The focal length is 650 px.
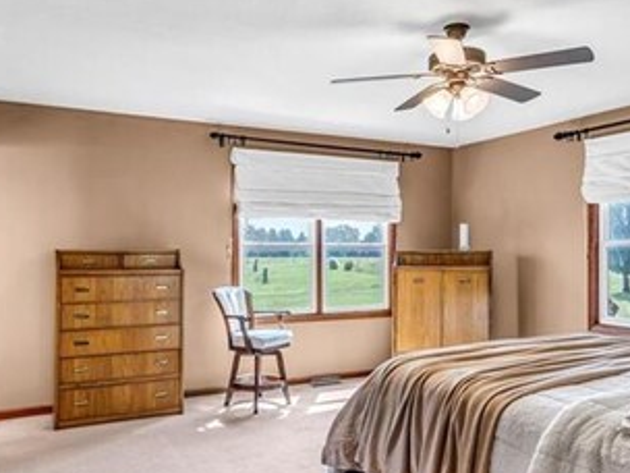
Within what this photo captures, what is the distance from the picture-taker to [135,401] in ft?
15.8

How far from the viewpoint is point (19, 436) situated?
14.5ft

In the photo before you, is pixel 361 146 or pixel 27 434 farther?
pixel 361 146

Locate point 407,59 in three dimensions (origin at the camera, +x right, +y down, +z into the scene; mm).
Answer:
(527, -1004, 3705)

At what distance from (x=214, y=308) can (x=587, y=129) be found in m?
3.38

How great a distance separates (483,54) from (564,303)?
114 inches

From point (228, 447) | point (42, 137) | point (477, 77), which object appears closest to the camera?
point (477, 77)

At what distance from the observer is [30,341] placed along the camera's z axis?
4990 mm

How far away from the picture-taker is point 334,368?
612 centimetres

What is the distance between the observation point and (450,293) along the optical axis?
564 centimetres

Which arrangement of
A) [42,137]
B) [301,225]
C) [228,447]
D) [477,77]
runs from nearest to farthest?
[477,77]
[228,447]
[42,137]
[301,225]

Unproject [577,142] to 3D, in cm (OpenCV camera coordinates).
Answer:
(213, -76, 524)

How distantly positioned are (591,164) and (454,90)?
2.34 metres

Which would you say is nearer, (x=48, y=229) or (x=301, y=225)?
(x=48, y=229)

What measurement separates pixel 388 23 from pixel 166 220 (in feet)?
9.55

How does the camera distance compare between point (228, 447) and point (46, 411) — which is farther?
point (46, 411)

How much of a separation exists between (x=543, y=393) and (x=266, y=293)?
380 cm

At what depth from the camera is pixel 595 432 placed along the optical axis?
6.39 feet

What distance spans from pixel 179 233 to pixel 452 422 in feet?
11.6

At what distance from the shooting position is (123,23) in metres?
3.25

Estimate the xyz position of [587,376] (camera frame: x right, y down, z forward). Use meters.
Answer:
(1.09, 0.56, 2.56)

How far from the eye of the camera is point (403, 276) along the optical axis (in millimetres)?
5748

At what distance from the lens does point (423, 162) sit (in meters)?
6.54
